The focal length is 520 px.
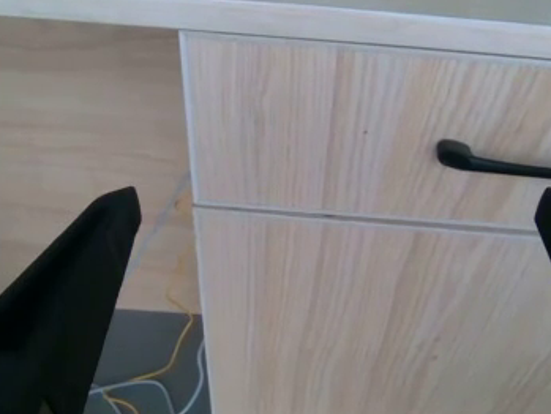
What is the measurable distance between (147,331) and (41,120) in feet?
1.711

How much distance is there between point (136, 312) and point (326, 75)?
106.5cm

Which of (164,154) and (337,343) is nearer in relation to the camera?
(337,343)

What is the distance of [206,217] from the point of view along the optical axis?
371 mm

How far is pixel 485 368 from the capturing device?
47.6cm

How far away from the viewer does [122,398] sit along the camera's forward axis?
111.4cm

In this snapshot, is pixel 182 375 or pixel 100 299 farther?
pixel 182 375

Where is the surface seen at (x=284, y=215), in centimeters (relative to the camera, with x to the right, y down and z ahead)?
(0.7, 0.7, 36.4)

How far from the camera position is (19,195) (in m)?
1.059

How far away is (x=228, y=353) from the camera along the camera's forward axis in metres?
0.487

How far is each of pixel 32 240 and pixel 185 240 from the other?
32.8cm

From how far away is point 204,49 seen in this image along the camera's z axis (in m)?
0.287

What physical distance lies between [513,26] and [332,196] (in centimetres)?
14.5

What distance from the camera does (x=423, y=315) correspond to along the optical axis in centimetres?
42.9

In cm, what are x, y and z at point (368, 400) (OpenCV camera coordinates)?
(9.5, 19.7, 53.1)

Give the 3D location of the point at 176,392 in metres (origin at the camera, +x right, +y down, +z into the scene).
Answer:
(-0.208, 0.392, 1.120)

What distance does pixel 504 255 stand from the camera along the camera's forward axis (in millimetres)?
375

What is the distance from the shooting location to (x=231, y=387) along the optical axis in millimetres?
531

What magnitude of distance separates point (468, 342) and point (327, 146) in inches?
9.52

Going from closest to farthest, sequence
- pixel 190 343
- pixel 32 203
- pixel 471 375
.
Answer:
pixel 471 375
pixel 32 203
pixel 190 343

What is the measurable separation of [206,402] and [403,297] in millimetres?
810

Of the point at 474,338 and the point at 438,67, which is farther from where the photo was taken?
the point at 474,338

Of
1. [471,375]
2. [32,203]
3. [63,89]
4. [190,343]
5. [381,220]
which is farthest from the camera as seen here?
[190,343]
